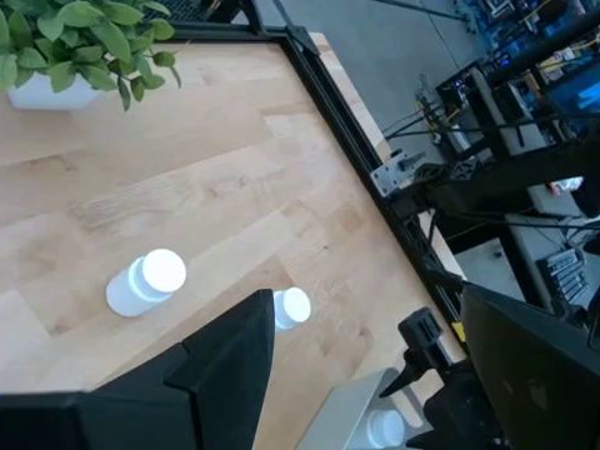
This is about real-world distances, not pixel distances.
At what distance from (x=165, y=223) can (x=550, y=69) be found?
1097 mm

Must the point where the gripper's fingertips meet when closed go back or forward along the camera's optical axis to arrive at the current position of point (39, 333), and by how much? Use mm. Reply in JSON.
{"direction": "forward", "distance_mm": 199}

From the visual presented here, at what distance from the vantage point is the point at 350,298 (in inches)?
22.55

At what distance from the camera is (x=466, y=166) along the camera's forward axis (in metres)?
0.636

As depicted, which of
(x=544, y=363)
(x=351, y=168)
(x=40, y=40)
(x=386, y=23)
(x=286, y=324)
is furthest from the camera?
(x=386, y=23)

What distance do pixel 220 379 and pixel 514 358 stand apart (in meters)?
0.057

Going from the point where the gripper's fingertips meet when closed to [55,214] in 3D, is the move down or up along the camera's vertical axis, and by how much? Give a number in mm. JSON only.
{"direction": "up", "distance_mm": 29}

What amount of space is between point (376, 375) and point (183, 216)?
0.902ft

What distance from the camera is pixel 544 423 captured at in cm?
6.9

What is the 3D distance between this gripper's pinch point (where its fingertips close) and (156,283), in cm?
23.8

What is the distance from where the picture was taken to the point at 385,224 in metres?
0.719

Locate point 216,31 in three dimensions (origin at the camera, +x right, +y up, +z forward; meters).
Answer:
(-0.116, 0.272, 0.580)

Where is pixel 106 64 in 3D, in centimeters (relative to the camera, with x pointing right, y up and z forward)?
(-15.2, 12.7, 33.0)

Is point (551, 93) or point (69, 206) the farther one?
point (551, 93)

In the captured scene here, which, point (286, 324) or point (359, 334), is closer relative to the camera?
point (286, 324)

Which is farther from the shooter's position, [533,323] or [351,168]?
[351,168]

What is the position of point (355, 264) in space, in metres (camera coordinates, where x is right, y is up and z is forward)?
(0.085, -0.060, 0.611)

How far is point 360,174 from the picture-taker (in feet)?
2.362

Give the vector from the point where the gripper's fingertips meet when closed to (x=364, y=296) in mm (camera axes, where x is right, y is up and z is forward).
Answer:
(78, -86, 486)

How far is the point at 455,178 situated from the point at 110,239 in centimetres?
50.5

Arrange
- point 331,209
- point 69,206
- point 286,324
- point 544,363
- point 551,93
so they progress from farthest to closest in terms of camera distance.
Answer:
point 551,93
point 331,209
point 286,324
point 69,206
point 544,363

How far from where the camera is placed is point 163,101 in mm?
480

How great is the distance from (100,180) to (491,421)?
1.316ft

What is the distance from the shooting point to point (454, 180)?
2.079 ft

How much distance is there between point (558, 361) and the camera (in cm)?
6.4

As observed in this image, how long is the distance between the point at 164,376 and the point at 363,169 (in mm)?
678

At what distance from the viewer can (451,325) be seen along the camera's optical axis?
0.730 metres
